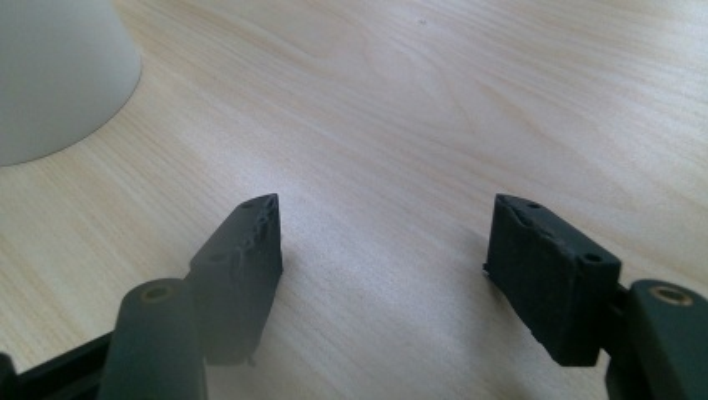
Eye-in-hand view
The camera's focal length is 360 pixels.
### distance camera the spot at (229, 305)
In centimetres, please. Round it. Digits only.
7

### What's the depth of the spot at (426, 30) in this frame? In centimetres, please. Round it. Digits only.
16

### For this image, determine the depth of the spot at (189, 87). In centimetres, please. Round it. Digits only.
15

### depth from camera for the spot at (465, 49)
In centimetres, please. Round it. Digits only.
16

